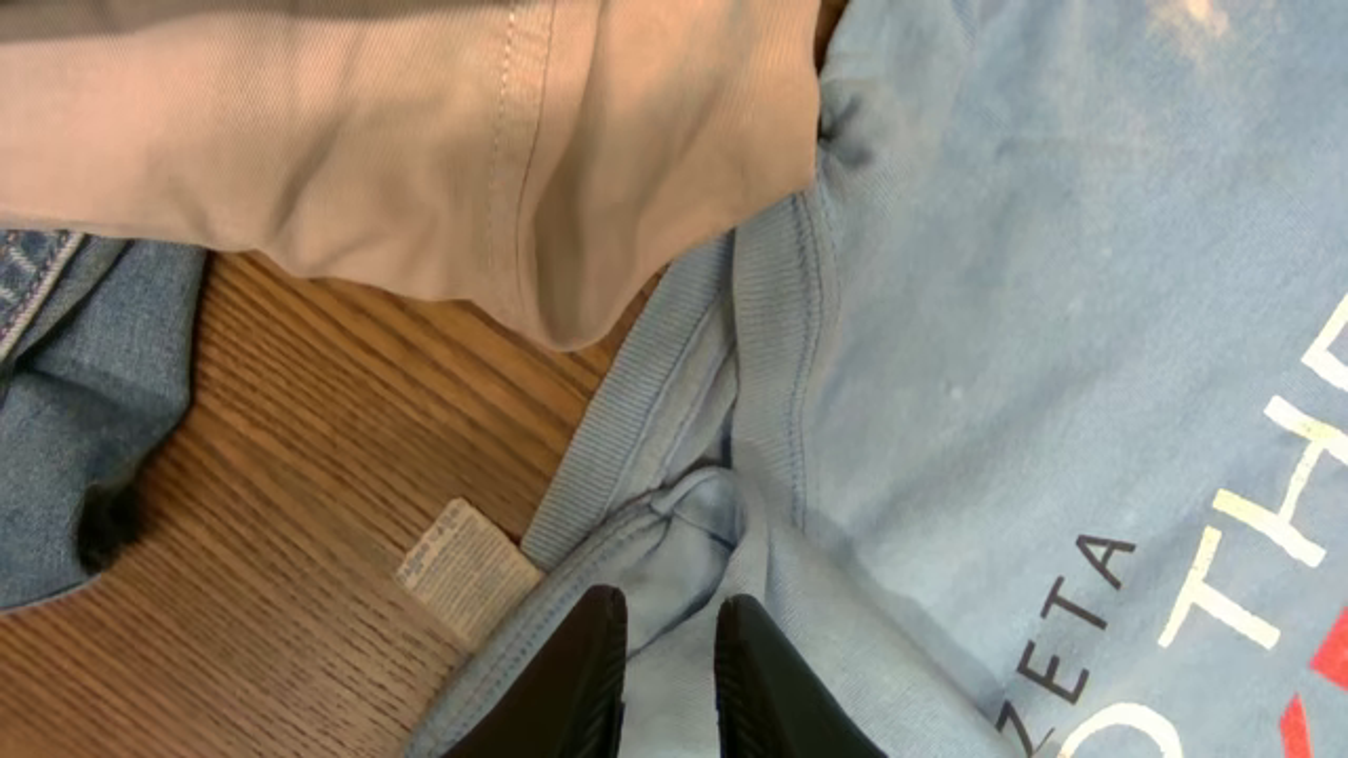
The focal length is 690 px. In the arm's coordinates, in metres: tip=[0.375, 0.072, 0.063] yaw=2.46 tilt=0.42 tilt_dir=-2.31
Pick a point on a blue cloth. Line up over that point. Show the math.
Blue cloth: at (100, 293)
Going straight down, the gripper lands at: (665, 514)
Gap right in the picture: about -0.126 m
Gap up in the picture: about 0.050 m
Picture right, in the arm's axes = (cos(yaw), sin(yaw)) = (cos(2.46), sin(2.46)) = (-0.777, 0.630)
Picture up, in the arm's axes = (-sin(yaw), cos(yaw)) = (-0.630, -0.777)
Move = gap right * picture right + gap up * picture up = -0.126 * (-0.777, 0.630) + 0.050 * (-0.630, -0.777) = (0.066, -0.118) m
Target = tip + move = (0.375, 0.072) + (0.066, -0.118) = (0.441, -0.046) m
Length of the move = sqrt(0.066^2 + (-0.118)^2) = 0.135 m
Lined up already (within 0.02 m)? 0.135 >= 0.02, so no
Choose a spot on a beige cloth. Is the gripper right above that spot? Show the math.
Beige cloth: at (485, 150)
Going straight down, the gripper lands at: (665, 514)
Gap right in the picture: about -0.035 m
Gap up in the picture: about 0.075 m
Picture right, in the arm's axes = (cos(yaw), sin(yaw)) = (cos(2.46), sin(2.46)) = (-0.777, 0.630)
Picture up, in the arm's axes = (-sin(yaw), cos(yaw)) = (-0.630, -0.777)
Move = gap right * picture right + gap up * picture up = -0.035 * (-0.777, 0.630) + 0.075 * (-0.630, -0.777) = (-0.020, -0.080) m
Target = tip + move = (0.375, 0.072) + (-0.020, -0.080) = (0.355, -0.008) m
Length of the move = sqrt((-0.020)^2 + (-0.080)^2) = 0.082 m
Lined up (within 0.02 m)? 0.082 >= 0.02, so no
